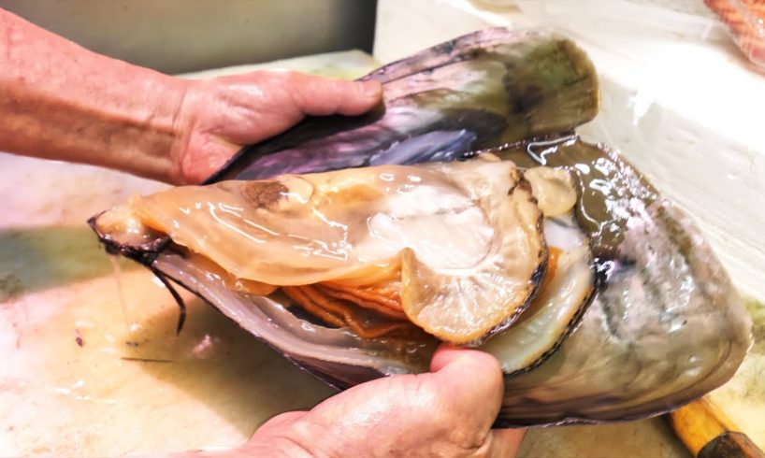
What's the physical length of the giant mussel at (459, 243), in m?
I'd guess 0.290 m.

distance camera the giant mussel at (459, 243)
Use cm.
Somewhere near 48.5 cm.

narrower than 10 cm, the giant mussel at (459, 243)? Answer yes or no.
no

